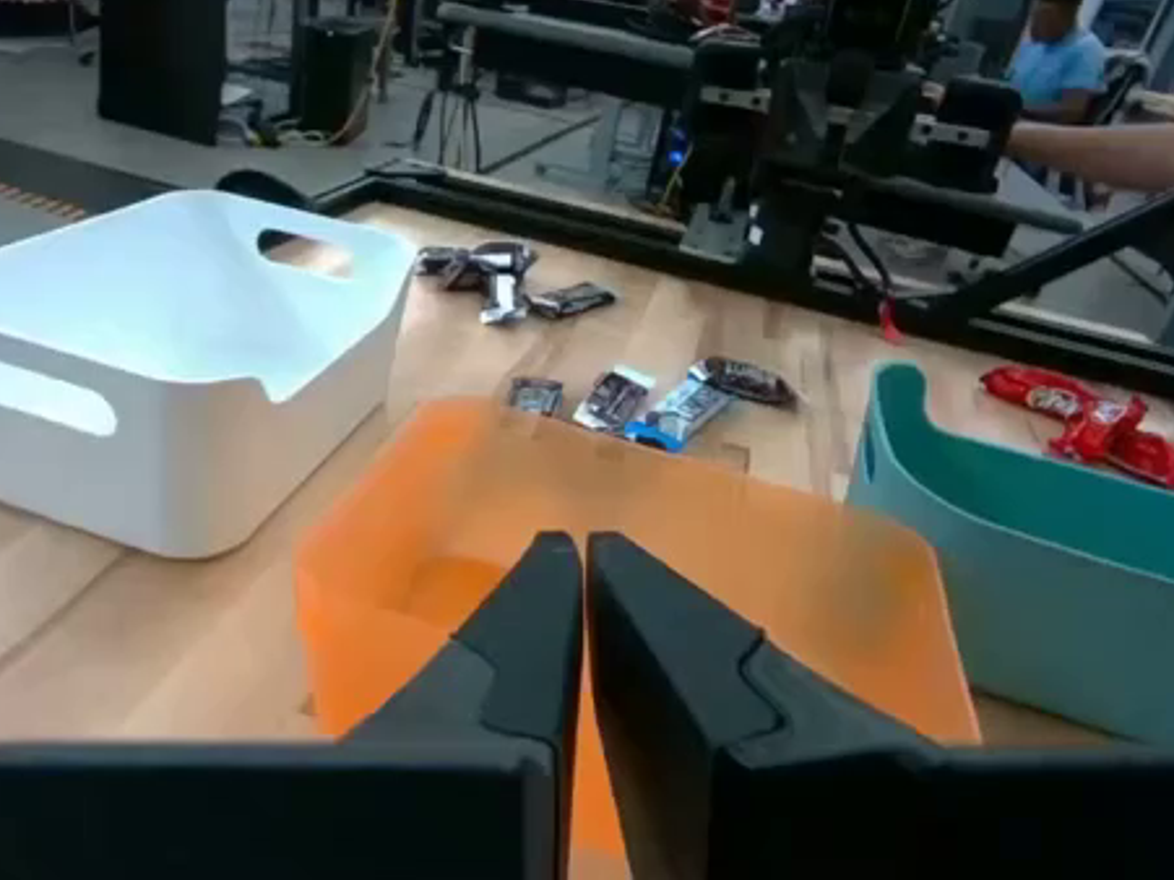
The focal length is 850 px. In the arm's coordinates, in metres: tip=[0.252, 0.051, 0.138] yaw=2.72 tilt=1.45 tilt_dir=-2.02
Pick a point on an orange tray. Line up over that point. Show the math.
Orange tray: pixel (490, 475)
Spot straight below the gripper: below the image
Offset right in the image ≈ 0.001 m
Offset up in the image ≈ 0.198 m
Image right, in the arm's axes = (cos(yaw), sin(yaw)) = (cos(2.72), sin(2.72)) = (-0.912, 0.409)
Image up, in the arm's axes = (-sin(yaw), cos(yaw)) = (-0.409, -0.912)
Move = offset right × image right + offset up × image up = 0.001 × (-0.912, 0.409) + 0.198 × (-0.409, -0.912) = (-0.082, -0.180) m
Goal = tip + move = (0.252, 0.051) + (-0.082, -0.180) = (0.170, -0.129) m
Length of the move = √((-0.082)² + (-0.180)²) = 0.198 m
Already lined up (within 0.02 m)? 0.198 ≥ 0.02, so no
